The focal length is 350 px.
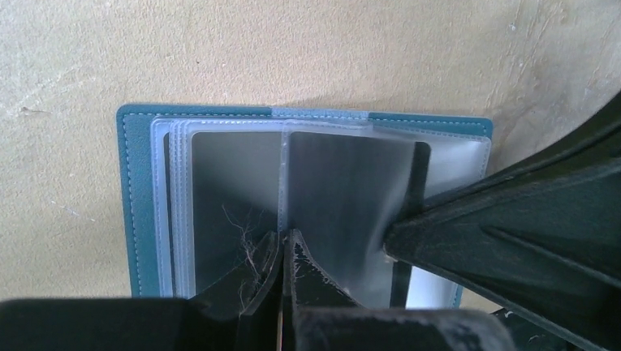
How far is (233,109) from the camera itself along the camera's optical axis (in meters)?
0.140

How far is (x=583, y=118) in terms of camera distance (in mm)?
207

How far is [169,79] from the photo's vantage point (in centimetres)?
12.9

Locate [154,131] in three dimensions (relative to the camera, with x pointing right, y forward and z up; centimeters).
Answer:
(-5.8, 12.9, 1.6)

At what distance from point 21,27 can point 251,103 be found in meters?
0.079

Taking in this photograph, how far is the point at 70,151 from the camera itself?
4.93 inches

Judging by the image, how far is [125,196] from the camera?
0.443ft

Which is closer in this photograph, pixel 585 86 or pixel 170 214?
pixel 170 214

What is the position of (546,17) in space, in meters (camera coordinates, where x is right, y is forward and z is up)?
(0.119, 0.178, 0.080)

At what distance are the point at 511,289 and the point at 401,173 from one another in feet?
0.211

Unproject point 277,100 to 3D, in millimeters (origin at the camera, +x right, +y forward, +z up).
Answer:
(-14, 145, 31)

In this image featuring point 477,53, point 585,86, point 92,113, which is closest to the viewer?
point 92,113

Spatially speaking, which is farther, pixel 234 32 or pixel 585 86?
pixel 585 86

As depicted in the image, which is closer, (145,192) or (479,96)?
(145,192)

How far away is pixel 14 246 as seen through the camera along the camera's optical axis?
128mm

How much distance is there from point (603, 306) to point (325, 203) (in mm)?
104

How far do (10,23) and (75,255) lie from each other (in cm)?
8.6

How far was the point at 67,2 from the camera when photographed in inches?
4.44

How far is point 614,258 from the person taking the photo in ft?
0.378

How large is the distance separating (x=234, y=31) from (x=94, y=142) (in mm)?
67

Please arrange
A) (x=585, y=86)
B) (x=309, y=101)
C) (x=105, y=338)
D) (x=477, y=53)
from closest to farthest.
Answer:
(x=105, y=338)
(x=309, y=101)
(x=477, y=53)
(x=585, y=86)

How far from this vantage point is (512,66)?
0.179 m
